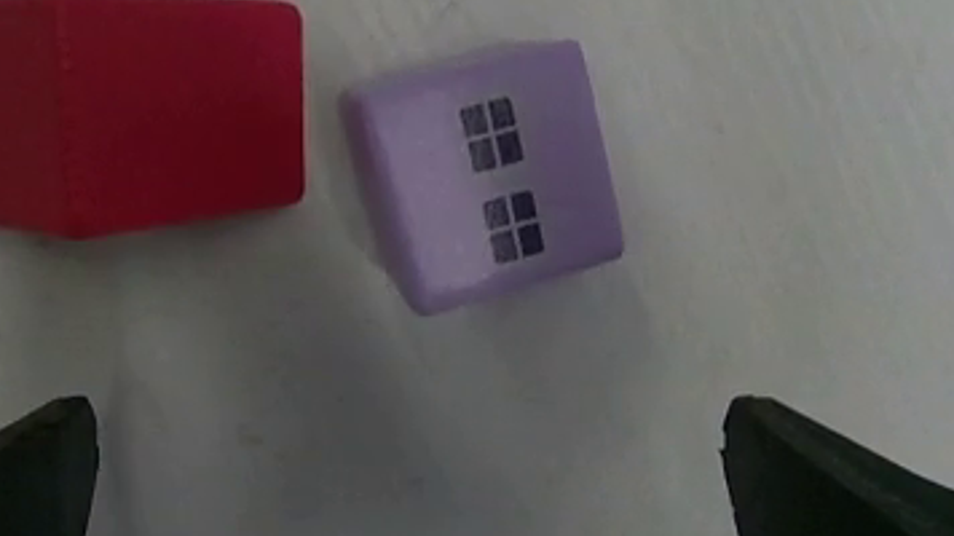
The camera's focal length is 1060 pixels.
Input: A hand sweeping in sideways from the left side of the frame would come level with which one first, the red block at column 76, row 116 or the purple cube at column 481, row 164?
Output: the red block
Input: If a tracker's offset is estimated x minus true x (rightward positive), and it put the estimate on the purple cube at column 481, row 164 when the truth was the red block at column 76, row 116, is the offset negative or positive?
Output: positive
